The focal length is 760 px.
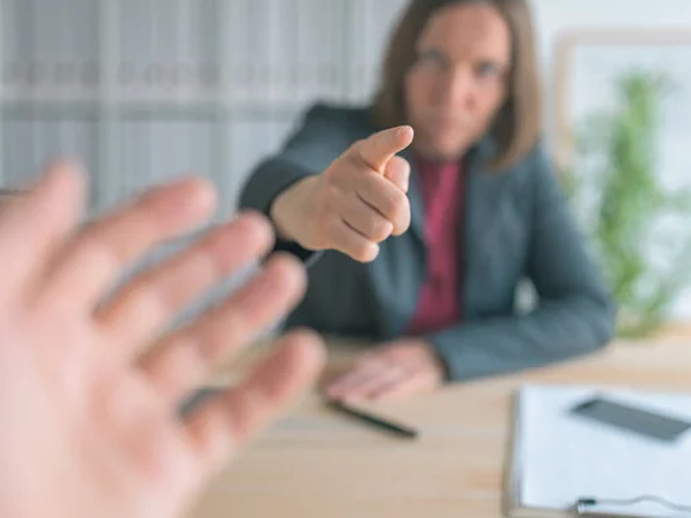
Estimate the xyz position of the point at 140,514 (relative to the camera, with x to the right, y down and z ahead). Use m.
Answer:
(-0.09, 0.11, 0.33)

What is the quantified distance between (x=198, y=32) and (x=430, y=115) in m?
1.32

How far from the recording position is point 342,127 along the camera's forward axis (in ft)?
3.89

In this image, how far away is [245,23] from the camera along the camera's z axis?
7.54 ft

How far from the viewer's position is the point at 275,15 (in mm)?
2286

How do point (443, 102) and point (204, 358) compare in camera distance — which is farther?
point (443, 102)

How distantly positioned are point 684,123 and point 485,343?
1.72 metres

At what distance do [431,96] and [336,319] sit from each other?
40 centimetres

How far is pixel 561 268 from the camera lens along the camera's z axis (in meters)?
1.27

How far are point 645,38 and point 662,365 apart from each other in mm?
1654

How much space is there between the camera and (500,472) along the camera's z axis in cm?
69

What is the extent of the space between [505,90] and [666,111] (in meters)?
1.32

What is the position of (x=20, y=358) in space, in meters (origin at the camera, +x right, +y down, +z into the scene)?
(-0.13, 0.04, 0.30)

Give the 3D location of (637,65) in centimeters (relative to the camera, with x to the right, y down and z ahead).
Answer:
(93, -62, 241)

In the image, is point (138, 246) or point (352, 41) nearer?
point (138, 246)

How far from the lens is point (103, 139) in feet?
7.73

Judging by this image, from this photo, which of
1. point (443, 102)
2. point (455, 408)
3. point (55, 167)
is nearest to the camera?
point (55, 167)

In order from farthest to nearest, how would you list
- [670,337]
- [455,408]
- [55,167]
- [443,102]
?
[670,337]
[443,102]
[455,408]
[55,167]

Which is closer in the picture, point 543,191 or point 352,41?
point 543,191

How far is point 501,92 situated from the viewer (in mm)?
1290

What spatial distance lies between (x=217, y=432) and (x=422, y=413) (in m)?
0.53

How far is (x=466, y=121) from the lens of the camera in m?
1.22

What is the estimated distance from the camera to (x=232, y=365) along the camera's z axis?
3.40 feet
